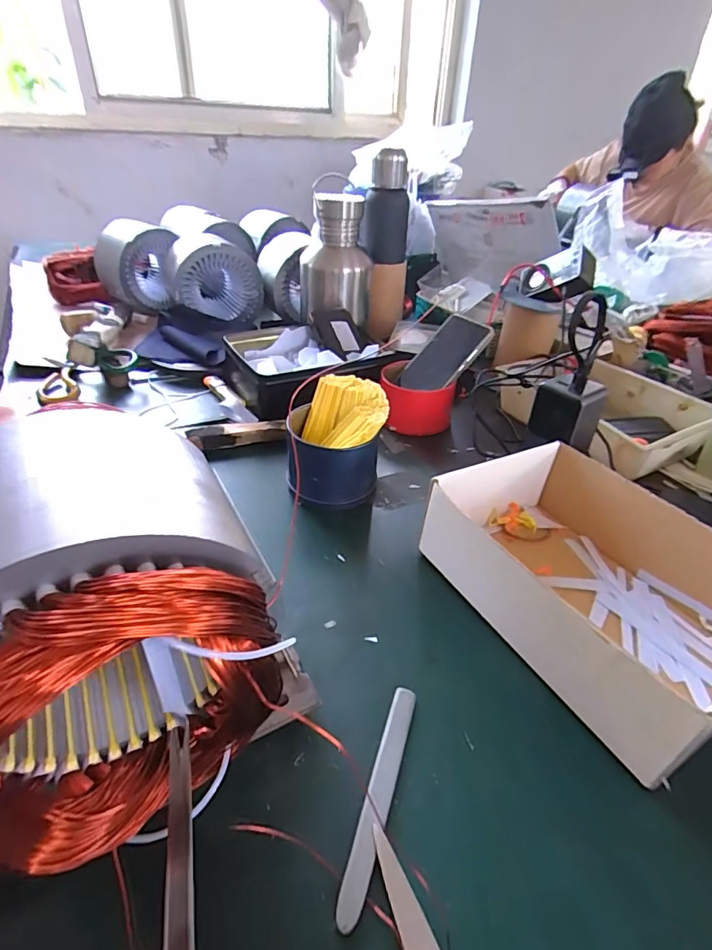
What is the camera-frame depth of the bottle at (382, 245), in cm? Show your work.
Edge pixels: (389, 148), (380, 342)
Real size across the view ≈ 34.4 cm
Apparent size = √((389 − 380)² + (342 − 148)²) = 194 px
Focal length ≈ 480 px
Depth = focal length × real size ÷ apparent size = 480 × 34.4 ÷ 194 = 85.1 cm
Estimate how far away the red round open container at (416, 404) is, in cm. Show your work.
Edge pixels: (380, 383), (456, 383)
Real size across the view ≈ 10.5 cm
Apparent size = 456 − 380 = 76 px
Depth = focal length × real size ÷ apparent size = 480 × 10.5 ÷ 76 = 66.3 cm
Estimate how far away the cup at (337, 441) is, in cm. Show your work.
Edge pixels: (337, 374), (337, 509)
Real size across the view ≈ 14.3 cm
Apparent size = 509 − 374 = 135 px
Depth = focal length × real size ÷ apparent size = 480 × 14.3 ÷ 135 = 50.8 cm
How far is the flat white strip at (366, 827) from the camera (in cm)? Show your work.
Edge pixels: (409, 690), (341, 934)
Real size across the view ≈ 15.1 cm
Apparent size = √((409 − 341)² + (934 − 690)²) = 253 px
Depth = focal length × real size ÷ apparent size = 480 × 15.1 ÷ 253 = 28.6 cm
